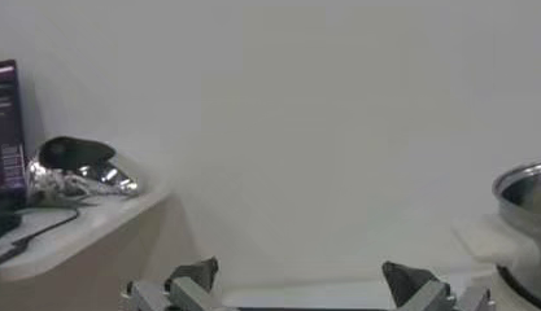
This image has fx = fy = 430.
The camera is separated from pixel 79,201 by 0.69 meters.
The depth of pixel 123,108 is 0.78 meters.
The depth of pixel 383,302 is 0.63 meters.
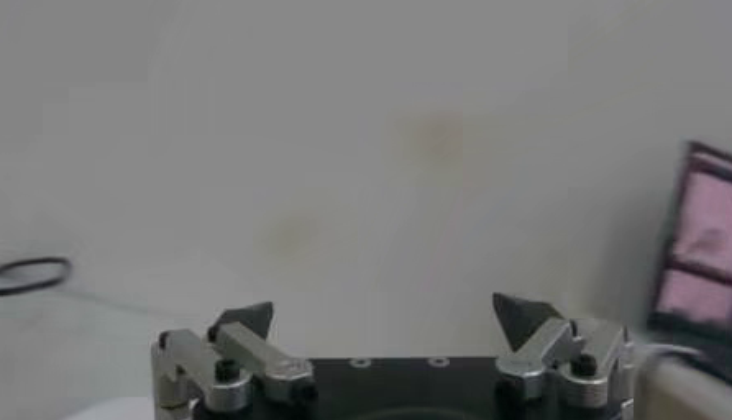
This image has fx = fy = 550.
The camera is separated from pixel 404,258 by 0.76 meters.
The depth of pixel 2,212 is 0.67 meters.
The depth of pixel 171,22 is 0.68 meters.
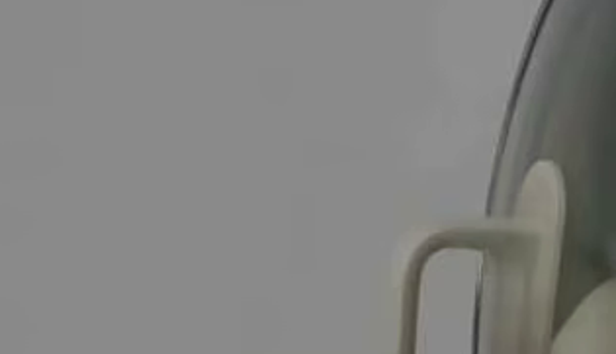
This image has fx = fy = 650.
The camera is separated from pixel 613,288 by 0.27 meters.
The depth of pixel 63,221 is 0.55 meters.
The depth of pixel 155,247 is 0.55 meters.
